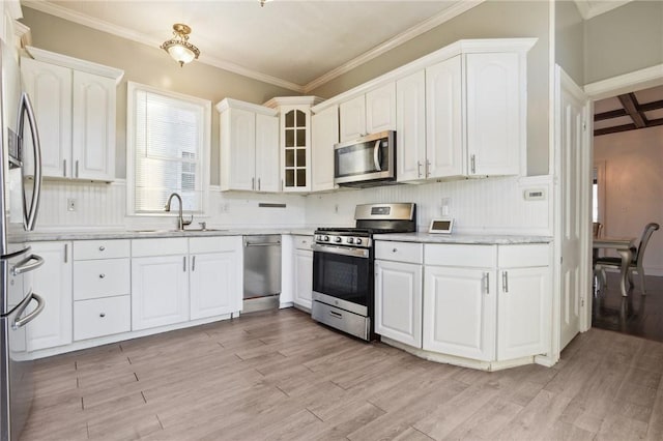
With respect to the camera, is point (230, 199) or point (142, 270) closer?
point (142, 270)

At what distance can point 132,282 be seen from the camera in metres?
2.88

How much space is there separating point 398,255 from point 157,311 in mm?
2202

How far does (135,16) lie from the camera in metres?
3.18

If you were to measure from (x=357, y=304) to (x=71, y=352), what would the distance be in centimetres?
233

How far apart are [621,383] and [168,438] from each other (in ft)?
8.83

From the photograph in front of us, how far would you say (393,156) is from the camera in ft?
10.3

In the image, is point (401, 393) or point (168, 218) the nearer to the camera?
point (401, 393)

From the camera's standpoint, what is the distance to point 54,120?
281cm

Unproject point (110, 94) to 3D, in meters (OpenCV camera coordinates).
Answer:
(-2.06, -1.17, 3.11)

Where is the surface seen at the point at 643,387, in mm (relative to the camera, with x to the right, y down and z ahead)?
(1954, 1047, 2090)

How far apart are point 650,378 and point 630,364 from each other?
0.70 feet

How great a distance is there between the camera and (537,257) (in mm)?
2418

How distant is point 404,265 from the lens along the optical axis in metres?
2.63

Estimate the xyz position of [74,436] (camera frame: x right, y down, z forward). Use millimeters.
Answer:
(-1249, 1048, 1621)

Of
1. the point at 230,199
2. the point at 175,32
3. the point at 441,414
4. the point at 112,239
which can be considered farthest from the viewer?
the point at 230,199

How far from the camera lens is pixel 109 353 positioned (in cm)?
263

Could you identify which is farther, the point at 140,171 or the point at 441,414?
the point at 140,171

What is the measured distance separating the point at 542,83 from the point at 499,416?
7.78ft

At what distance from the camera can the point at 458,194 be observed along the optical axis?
10.0ft

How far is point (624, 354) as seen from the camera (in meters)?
2.60

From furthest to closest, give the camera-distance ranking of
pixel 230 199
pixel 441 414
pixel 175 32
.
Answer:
pixel 230 199 → pixel 175 32 → pixel 441 414

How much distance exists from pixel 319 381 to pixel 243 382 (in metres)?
0.49
